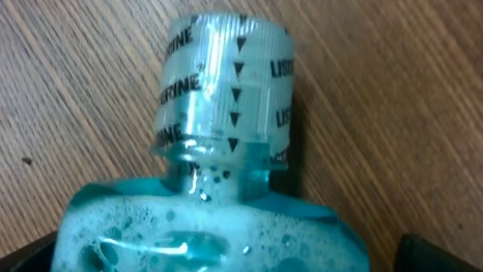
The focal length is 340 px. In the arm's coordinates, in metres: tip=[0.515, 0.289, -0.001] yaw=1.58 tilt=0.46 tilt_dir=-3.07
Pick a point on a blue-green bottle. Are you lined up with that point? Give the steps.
Blue-green bottle: at (206, 250)
Where the gripper would land: (233, 249)
Error right in the image ≈ -0.004 m
Error up in the image ≈ 0.010 m
Image right, in the arm's axes = (cos(yaw), sin(yaw)) = (cos(1.58), sin(1.58)) = (-0.009, 1.000)
Image up, in the arm's axes = (-sin(yaw), cos(yaw)) = (-1.000, -0.009)
Move = error right * image right + error up * image up = -0.004 * (-0.009, 1.000) + 0.010 * (-1.000, -0.009) = (-0.010, -0.004) m
Goal = tip + move = (0.515, 0.289) + (-0.010, -0.004) = (0.505, 0.285) m
Length of the move = sqrt((-0.010)^2 + (-0.004)^2) = 0.011 m
Lined up (within 0.02 m)? 0.011 < 0.02, so yes
